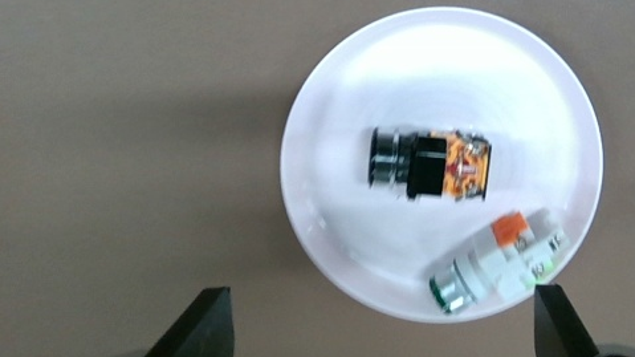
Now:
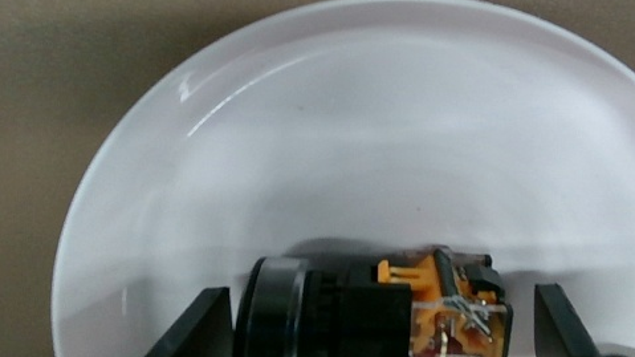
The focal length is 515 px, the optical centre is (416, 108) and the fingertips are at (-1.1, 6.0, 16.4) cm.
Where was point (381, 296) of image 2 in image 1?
[433, 140]
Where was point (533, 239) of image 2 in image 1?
[503, 127]
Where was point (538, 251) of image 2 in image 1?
[506, 133]
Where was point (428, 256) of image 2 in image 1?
[453, 132]
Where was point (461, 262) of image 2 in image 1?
[469, 133]
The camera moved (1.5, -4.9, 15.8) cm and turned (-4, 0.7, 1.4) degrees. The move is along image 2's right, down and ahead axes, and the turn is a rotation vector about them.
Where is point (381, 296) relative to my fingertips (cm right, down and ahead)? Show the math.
Same point in image 1: (433, 140)
Lens distortion: small
Without the rotation = (433, 140) rotated by (4, -0.7, -1.4) degrees = (427, 104)
Shift in y = 104 - 296 = -192 px
Pixels from centre = 104 - 108 = -4 px
Depth = (focal length * move down - pixels from centre * move ahead) / shift = (515 * (-4.9) - (-4) * 15.8) / (-192) = (-2523.5 - (-63.2)) / (-192) = -2460.3 / (-192) = 12.8 cm
Right of the camera = (x - centre x) * depth / focal length = (381 - 416) * 12.8 / 515 = -0.9 cm
Down from the camera = (y - centre y) * depth / focal length = (296 - 108) * 12.8 / 515 = 4.7 cm
Offset = (right, down, depth) - fingertips = (-0.9, 4.7, 12.8) - (-1.1, 6.0, 16.4) = (0.2, -1.3, -3.6) cm
Between the fingers? maybe
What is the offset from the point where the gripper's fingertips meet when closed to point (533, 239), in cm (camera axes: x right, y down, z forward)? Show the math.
Same point in image 1: (503, 127)
Lens distortion: small
Without the rotation = (503, 127) rotated by (4, -0.7, -1.4) degrees = (497, 89)
Shift in y = 89 - 239 = -150 px
Pixels from centre = 89 - 108 = -19 px
Depth = (focal length * move down - pixels from centre * move ahead) / shift = (515 * (-4.9) - (-19) * 15.8) / (-150) = (-2523.5 - (-300.2)) / (-150) = -2223.3 / (-150) = 14.8 cm
Right of the camera = (x - centre x) * depth / focal length = (533 - 416) * 14.8 / 515 = 3.4 cm
Down from the camera = (y - centre y) * depth / focal length = (239 - 108) * 14.8 / 515 = 3.8 cm
Offset = (right, down, depth) - fingertips = (3.4, 3.8, 14.8) - (-1.1, 6.0, 16.4) = (4.5, -2.2, -1.6) cm
Between the fingers? no
